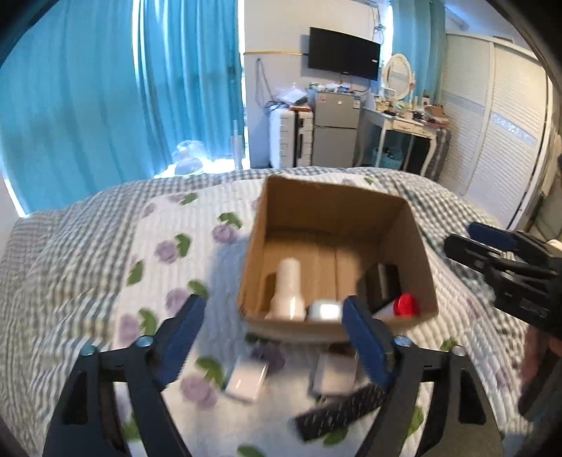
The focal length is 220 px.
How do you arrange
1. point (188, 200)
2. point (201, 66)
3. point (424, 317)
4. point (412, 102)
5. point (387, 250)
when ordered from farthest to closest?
point (412, 102)
point (201, 66)
point (188, 200)
point (387, 250)
point (424, 317)

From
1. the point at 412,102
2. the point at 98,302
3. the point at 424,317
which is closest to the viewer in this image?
the point at 424,317

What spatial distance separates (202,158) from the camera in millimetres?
1779

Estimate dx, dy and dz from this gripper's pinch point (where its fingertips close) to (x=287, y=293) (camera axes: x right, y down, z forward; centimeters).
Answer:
(1.8, 3.0, 13.0)

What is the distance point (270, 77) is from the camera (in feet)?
4.886

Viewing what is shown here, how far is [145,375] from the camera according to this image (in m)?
0.053

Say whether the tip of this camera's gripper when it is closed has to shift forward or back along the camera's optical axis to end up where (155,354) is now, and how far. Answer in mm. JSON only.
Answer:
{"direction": "back", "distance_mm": 67}

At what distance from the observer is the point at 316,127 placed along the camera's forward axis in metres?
1.511

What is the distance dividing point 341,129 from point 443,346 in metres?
1.739

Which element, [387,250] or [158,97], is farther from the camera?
[158,97]

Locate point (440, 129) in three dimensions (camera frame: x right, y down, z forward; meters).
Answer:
(1.694, -1.120, 1.462)

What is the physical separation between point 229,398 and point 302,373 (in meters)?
0.096

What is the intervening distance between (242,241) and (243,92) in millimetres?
1810

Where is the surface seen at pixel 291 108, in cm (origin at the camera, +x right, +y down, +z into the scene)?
(13.8, -98.8, 139.3)

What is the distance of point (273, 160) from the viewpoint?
1846 mm

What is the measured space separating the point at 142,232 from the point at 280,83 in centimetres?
183.8

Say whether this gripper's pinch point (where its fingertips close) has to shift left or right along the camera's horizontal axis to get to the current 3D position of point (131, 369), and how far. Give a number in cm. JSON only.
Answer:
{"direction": "left", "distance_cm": 4.9}

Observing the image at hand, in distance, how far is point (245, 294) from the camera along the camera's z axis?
0.629 ft

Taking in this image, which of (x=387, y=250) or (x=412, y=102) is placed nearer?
(x=387, y=250)

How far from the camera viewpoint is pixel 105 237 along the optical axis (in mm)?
302

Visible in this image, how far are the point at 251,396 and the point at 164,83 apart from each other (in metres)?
2.179

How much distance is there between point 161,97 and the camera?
4.751 feet

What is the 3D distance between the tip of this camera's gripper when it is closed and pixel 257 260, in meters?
0.131

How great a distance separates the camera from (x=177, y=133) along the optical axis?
1739 millimetres

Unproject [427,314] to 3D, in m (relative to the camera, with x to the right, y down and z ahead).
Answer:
(0.163, 0.077, 0.175)

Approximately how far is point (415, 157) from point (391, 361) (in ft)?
8.494

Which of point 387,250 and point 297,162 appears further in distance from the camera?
point 297,162
